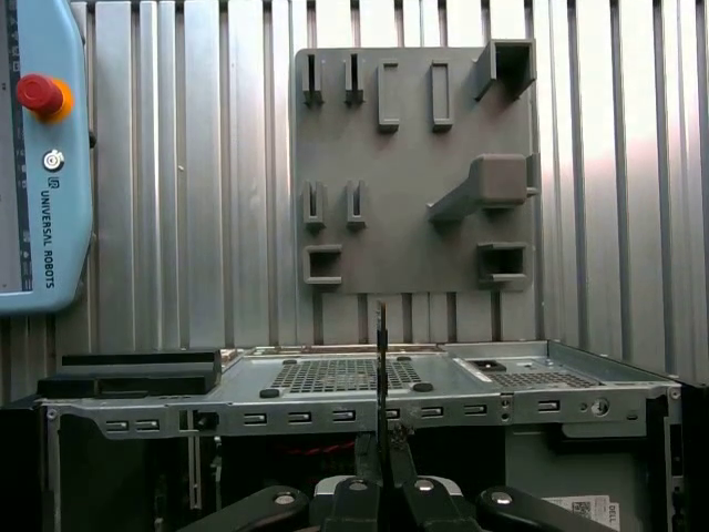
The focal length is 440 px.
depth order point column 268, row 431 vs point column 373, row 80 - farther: point column 373, row 80
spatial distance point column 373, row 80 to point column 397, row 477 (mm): 349
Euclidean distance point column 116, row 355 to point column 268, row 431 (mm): 106
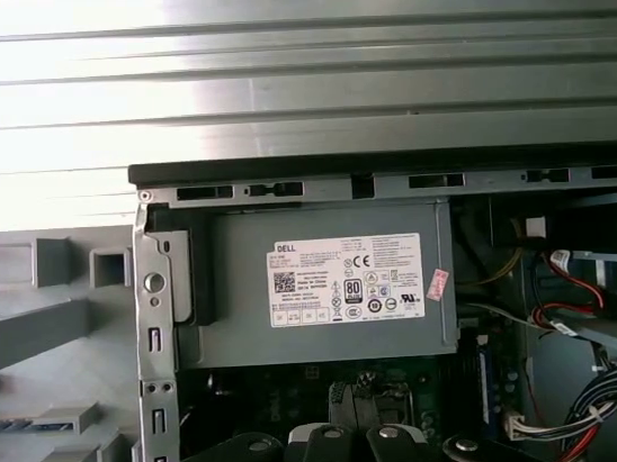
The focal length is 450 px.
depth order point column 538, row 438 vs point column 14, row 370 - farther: point column 14, row 370
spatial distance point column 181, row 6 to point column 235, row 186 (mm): 256
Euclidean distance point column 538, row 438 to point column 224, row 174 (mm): 297
